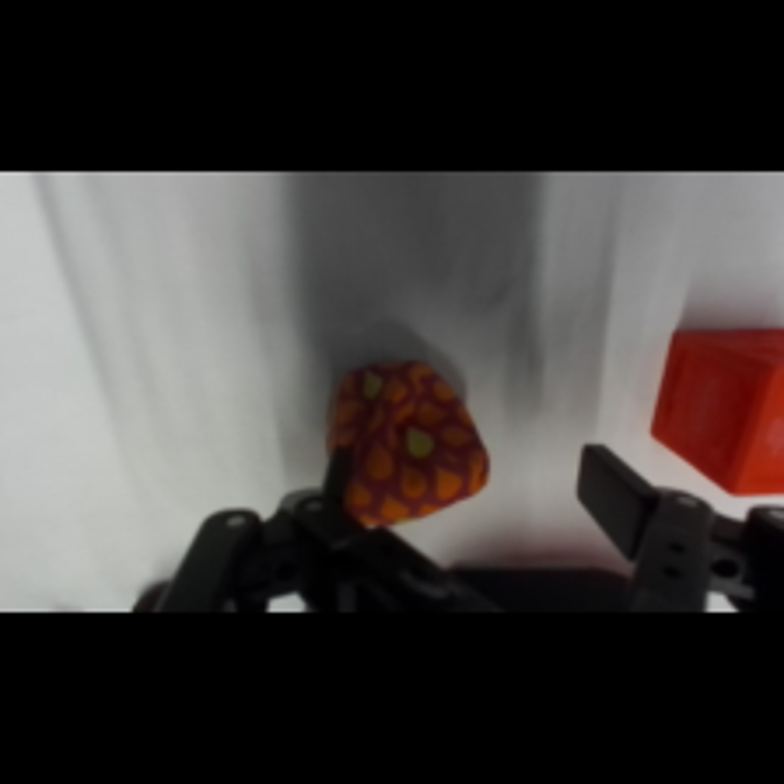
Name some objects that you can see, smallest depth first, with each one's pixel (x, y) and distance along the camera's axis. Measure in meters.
1. orange patterned bean bag: [414, 449], 0.158 m
2. red plastic box: [722, 393], 0.174 m

